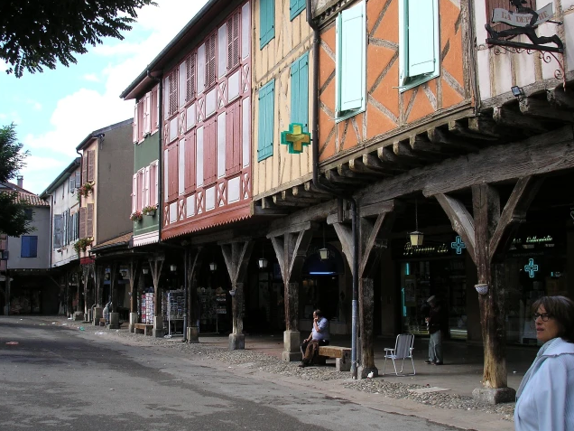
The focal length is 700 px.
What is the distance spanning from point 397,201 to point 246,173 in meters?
5.44

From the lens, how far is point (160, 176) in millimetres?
23127

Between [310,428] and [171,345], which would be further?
[171,345]

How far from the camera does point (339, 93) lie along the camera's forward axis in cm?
1221

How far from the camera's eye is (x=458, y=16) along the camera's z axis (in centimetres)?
912

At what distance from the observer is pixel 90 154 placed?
38.1m

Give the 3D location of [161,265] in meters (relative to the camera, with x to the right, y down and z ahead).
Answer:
(-4.43, 1.75, 24.66)

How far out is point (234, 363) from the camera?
16.3m

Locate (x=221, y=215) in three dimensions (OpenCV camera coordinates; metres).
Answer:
(-1.64, 0.00, 17.61)

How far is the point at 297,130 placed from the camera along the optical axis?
43.0 feet

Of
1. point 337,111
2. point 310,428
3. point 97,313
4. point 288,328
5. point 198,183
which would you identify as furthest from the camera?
point 97,313

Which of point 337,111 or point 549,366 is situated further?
point 337,111

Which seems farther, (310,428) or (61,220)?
(61,220)

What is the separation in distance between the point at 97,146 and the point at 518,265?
25.7 m

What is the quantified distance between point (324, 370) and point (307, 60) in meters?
6.13

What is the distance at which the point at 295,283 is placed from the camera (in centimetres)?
1580

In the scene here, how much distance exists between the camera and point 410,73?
10037 millimetres

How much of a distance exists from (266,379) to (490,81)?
7.38 metres

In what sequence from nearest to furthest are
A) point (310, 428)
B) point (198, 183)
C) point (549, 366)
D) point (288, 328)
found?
point (549, 366), point (310, 428), point (288, 328), point (198, 183)

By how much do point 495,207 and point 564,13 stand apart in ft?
9.31

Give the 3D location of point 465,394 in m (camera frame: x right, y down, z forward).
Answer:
(2.63, 2.64, 10.39)

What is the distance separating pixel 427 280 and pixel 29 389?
11807mm

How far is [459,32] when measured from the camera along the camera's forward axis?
9.07 meters
